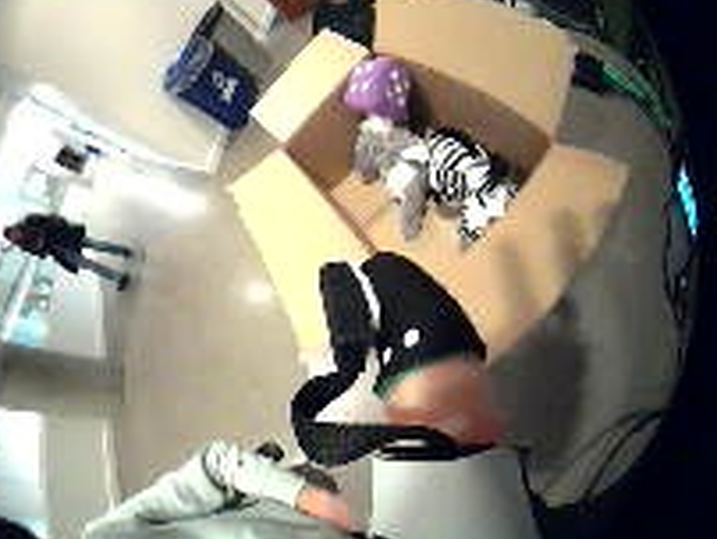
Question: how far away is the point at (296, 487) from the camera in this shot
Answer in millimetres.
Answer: 465 millimetres.

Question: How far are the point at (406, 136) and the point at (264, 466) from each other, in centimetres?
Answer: 62.9 centimetres.

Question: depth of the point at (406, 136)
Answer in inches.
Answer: 15.0 inches.

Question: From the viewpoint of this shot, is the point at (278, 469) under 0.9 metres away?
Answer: Yes.

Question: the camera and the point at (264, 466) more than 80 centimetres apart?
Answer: No.

